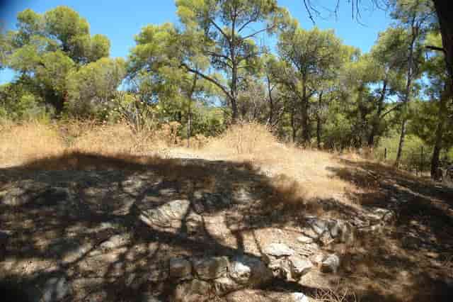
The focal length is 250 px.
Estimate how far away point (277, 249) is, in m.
2.88
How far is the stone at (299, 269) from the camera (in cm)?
265.0
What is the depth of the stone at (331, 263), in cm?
277.0
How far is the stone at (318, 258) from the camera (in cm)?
287.3
